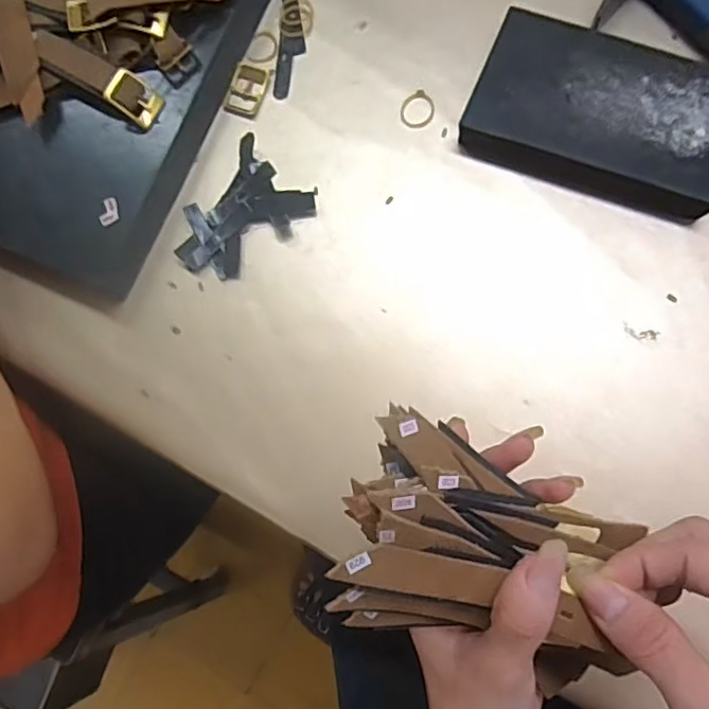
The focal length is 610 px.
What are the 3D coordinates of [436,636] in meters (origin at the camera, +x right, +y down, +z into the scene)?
(0.034, 0.120, 0.247)

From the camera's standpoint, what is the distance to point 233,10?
417 millimetres

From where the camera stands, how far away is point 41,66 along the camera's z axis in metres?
0.408

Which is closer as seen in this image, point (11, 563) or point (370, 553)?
point (370, 553)

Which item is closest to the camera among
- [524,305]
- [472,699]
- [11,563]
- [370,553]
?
[370,553]

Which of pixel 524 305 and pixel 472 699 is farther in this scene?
pixel 524 305

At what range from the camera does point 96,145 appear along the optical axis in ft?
1.351

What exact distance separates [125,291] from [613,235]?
0.308m

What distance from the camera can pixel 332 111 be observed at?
0.426 m

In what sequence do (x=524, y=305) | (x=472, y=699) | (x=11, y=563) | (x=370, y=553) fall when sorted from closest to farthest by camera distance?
(x=370, y=553) → (x=472, y=699) → (x=11, y=563) → (x=524, y=305)

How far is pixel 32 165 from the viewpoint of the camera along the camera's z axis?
0.413 m

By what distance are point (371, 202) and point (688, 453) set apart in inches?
9.56

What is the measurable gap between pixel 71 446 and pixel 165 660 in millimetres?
720

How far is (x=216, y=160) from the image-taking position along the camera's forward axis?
1.383ft

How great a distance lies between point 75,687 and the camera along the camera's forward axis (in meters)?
0.631

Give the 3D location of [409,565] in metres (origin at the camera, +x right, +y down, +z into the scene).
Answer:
(0.020, 0.076, 0.212)

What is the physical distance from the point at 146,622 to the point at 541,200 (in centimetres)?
66.7

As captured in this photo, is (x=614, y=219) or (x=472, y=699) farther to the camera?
(x=614, y=219)

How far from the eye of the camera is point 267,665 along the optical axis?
97.9 centimetres

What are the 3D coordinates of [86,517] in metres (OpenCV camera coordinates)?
(-0.217, 0.132, 0.473)

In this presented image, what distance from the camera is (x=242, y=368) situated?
392mm

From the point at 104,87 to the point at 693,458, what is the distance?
0.417 m

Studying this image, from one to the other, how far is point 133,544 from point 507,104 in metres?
0.435
